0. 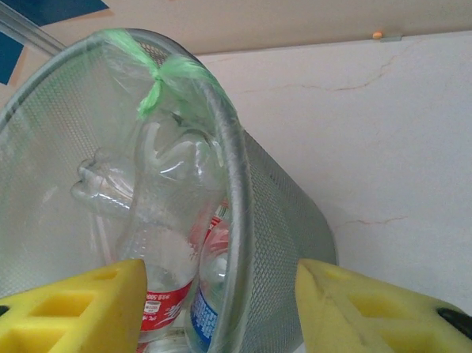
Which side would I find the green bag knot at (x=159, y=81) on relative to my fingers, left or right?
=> left
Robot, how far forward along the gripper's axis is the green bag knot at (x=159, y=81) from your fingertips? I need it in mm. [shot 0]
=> approx. 105 millimetres
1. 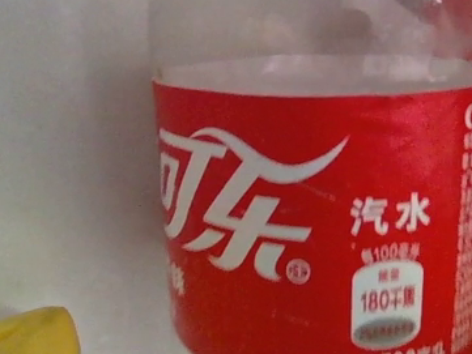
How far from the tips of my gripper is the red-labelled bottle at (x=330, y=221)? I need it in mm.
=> approx. 34 millimetres
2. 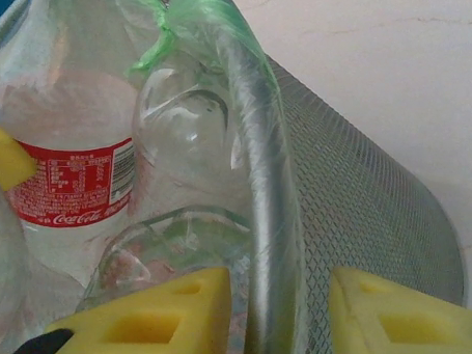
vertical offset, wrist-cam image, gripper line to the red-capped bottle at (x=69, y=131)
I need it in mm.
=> 6 millimetres up
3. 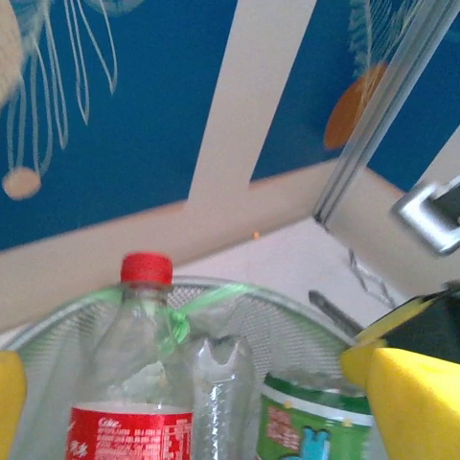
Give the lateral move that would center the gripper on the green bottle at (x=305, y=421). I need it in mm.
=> 61 millimetres right
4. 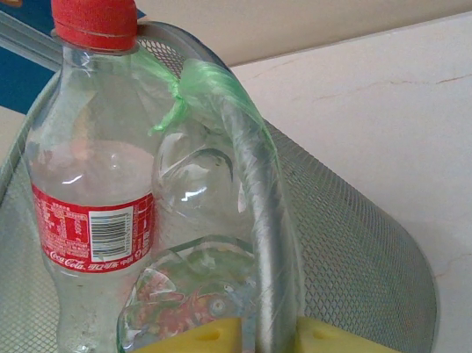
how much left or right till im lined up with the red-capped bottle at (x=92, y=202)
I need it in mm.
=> 79 millimetres left
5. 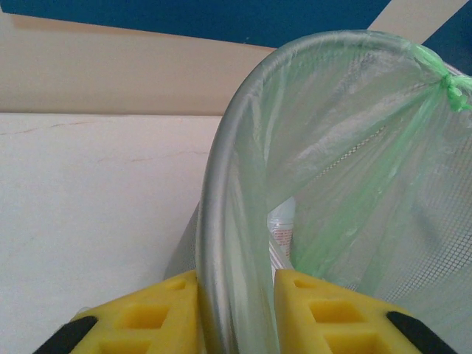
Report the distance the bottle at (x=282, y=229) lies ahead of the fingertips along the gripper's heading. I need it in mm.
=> approx. 173 millimetres
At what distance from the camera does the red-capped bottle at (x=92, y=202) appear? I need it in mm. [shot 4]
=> approx. 156 millimetres
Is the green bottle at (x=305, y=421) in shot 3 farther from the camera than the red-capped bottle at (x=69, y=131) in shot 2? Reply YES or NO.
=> YES
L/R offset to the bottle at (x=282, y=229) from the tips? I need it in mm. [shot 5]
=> 44 millimetres right
